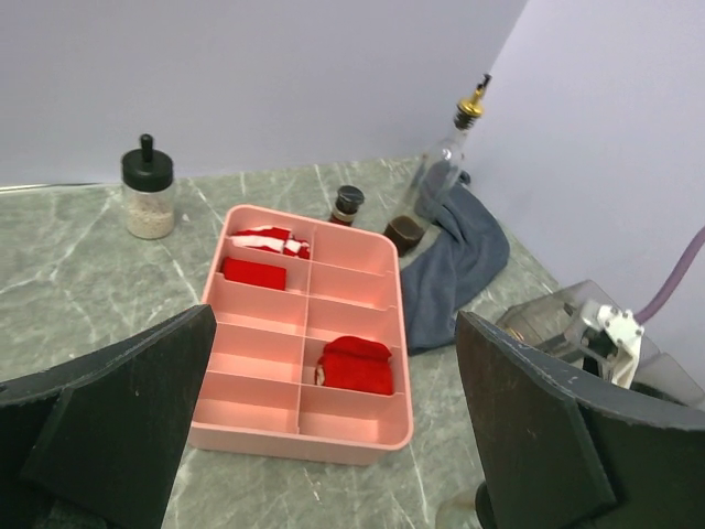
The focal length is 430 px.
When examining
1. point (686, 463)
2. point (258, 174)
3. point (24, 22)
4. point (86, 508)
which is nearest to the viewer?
point (686, 463)

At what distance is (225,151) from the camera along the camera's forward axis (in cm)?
71.8

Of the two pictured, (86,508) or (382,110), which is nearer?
(86,508)

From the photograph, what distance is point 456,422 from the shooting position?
556 mm

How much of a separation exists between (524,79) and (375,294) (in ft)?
1.793

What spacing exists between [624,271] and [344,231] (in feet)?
1.681

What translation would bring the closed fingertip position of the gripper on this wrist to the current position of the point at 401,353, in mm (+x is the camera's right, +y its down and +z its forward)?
(64, 81, 349)

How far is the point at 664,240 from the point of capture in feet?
2.265

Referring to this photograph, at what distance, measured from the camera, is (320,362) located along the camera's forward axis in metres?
0.506

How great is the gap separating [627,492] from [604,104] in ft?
2.706

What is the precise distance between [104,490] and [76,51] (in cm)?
58.9

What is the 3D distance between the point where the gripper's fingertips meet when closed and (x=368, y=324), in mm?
420

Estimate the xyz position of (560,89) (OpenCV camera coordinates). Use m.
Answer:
(0.378, -0.321, 0.773)

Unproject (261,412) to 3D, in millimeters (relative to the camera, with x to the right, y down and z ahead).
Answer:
(-100, 163, 481)

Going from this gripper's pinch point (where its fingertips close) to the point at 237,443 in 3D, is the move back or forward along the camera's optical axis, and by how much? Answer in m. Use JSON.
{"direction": "forward", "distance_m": 0.271}

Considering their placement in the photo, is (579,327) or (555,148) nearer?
(579,327)

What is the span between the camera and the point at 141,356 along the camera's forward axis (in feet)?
0.328

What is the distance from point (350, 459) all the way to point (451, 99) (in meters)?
0.734

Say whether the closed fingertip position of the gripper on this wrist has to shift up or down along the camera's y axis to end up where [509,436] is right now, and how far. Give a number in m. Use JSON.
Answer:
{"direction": "down", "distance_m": 0.021}

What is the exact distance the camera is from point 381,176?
87.6cm

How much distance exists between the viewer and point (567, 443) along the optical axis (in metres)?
0.071

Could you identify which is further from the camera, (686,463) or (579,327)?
(579,327)

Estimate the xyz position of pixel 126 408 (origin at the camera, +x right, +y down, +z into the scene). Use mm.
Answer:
(-49, 31, 93)

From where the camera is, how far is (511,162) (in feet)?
2.908

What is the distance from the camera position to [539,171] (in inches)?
33.15

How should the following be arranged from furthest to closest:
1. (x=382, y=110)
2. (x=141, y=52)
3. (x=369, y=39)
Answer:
1. (x=382, y=110)
2. (x=369, y=39)
3. (x=141, y=52)

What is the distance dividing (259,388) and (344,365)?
0.319 ft
